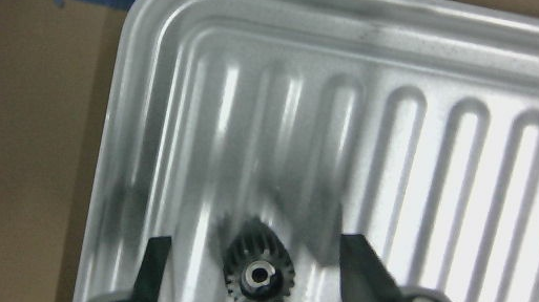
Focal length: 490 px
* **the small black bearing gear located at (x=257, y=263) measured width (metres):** 0.02
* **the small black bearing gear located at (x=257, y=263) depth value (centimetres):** 15
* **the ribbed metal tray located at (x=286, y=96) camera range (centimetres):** 15
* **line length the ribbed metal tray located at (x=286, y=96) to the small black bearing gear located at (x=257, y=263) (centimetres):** 5
